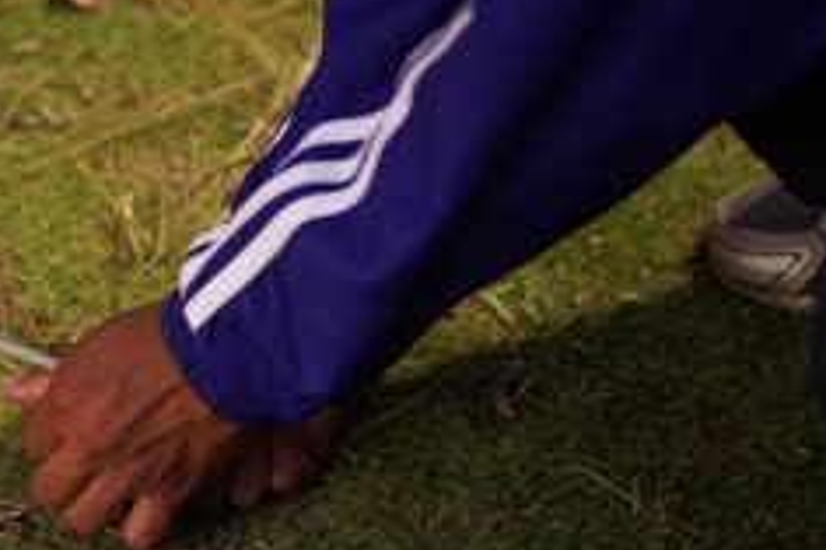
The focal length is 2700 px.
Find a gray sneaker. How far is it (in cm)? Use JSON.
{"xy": [768, 243], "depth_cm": 157.3}
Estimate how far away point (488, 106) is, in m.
1.191
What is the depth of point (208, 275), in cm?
132.9
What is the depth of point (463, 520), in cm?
144.9
